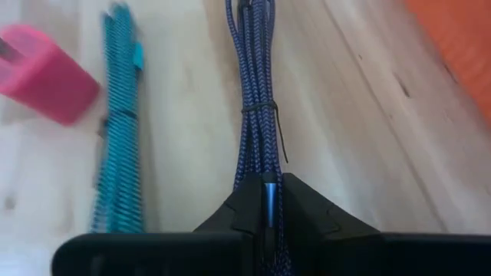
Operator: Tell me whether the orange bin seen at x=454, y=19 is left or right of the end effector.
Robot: right
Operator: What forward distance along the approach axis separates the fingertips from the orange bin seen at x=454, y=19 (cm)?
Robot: 3.5 cm
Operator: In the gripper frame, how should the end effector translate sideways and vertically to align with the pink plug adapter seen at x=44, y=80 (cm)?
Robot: 10.5 cm left; 4.1 cm up
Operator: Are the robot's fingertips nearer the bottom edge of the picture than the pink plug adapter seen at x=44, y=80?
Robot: yes
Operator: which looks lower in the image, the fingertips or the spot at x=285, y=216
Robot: the spot at x=285, y=216
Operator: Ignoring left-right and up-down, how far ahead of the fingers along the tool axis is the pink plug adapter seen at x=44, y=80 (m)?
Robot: 0.022 m
